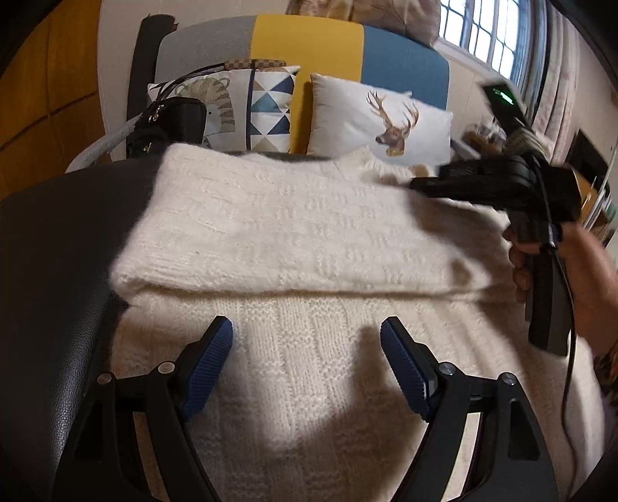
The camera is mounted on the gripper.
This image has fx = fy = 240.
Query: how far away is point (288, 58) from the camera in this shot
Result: Approximately 55.6 centimetres.
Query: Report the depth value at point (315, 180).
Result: Approximately 18.6 centimetres.
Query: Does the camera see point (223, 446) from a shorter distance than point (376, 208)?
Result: Yes.
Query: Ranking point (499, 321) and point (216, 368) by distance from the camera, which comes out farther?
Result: Point (499, 321).
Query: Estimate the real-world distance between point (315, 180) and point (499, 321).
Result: Approximately 19.0 centimetres.
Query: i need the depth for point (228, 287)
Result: Approximately 11.4 centimetres.
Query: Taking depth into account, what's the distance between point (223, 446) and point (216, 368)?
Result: Approximately 3.7 centimetres.
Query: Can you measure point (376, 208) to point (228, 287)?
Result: Approximately 12.2 centimetres.
